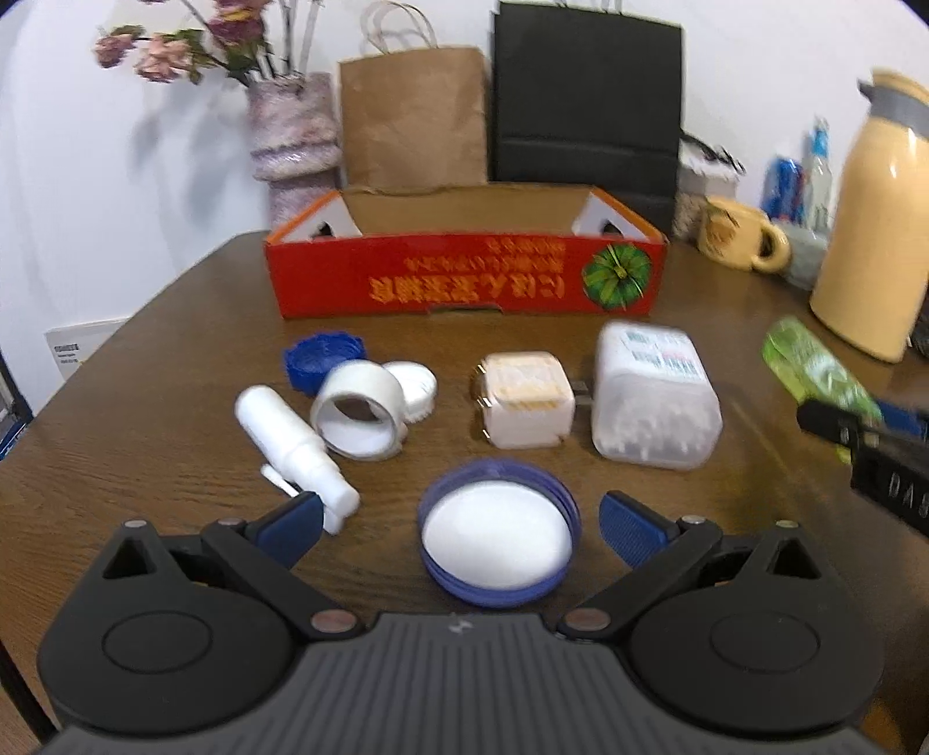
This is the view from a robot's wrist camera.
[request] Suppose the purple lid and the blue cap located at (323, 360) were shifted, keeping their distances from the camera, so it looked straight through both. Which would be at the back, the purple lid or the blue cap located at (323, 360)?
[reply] the blue cap
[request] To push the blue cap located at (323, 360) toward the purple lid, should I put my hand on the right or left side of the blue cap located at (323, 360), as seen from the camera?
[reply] left
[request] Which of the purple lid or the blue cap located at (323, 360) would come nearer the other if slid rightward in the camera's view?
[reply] the blue cap
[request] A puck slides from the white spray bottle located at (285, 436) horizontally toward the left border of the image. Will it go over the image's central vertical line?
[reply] no
